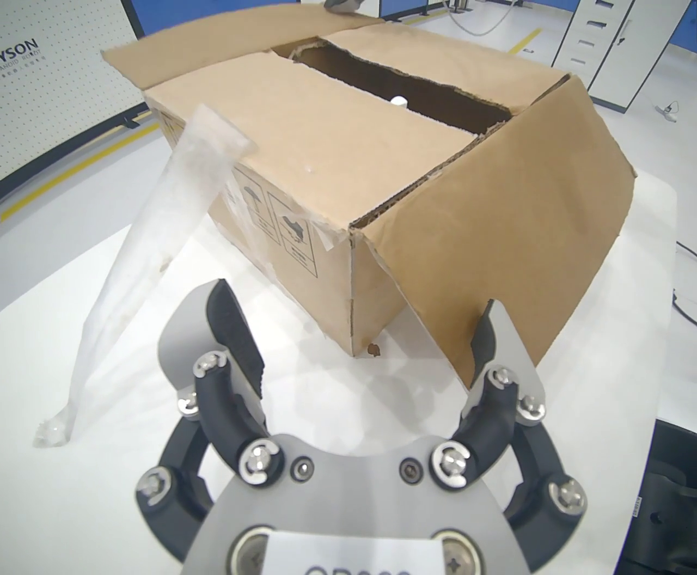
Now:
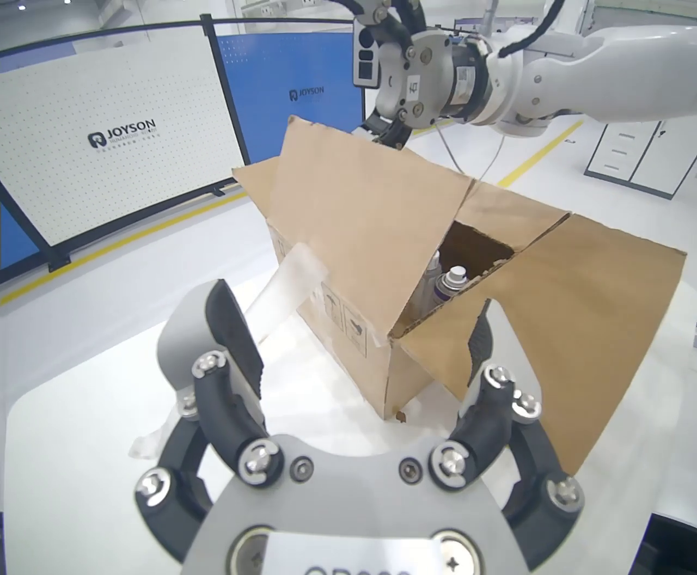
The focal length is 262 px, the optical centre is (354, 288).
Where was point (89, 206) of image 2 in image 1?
out of view
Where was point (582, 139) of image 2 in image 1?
[541, 48]
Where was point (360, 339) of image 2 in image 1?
[304, 248]
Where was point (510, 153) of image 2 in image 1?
hidden
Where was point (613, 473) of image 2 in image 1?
[616, 380]
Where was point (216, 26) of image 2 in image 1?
out of view
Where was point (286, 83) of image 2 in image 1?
out of view
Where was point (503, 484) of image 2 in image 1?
hidden
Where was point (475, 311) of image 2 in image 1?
[477, 176]
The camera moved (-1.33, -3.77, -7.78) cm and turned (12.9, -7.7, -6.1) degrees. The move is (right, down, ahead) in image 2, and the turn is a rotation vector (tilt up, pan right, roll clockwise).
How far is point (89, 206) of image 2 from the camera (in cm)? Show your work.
Same point in image 1: out of view, so can't triangulate
Depth ≈ 159.5 cm
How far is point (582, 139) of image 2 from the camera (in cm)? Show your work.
Same point in image 1: (541, 48)
Lens distortion: too large to triangulate
Depth ≈ 322.5 cm
